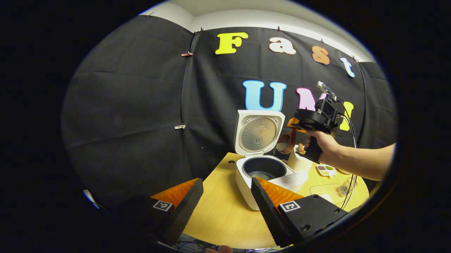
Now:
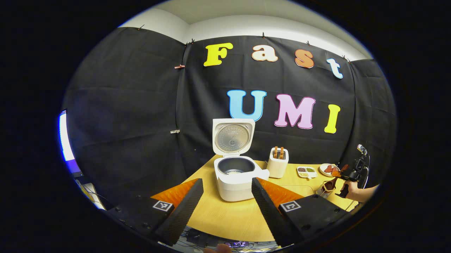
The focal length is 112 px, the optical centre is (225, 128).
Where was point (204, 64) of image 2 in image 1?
[216, 51]
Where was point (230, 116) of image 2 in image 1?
[247, 109]
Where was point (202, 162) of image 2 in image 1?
[211, 162]
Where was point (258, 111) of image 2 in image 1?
[277, 104]
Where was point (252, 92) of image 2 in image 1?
[271, 84]
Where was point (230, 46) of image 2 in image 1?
[245, 36]
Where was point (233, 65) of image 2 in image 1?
[249, 54]
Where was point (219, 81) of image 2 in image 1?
[233, 70]
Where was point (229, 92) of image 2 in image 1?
[245, 83]
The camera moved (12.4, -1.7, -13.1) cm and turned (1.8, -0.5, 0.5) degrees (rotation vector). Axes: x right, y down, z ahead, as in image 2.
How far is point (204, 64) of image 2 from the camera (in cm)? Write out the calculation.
Same point in image 1: (216, 51)
Lens distortion: too large to triangulate
Depth by eye ≈ 92.3 cm
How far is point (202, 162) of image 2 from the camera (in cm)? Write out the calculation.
Same point in image 1: (211, 162)
Lens distortion: too large to triangulate
Depth by eye ≈ 115.0 cm
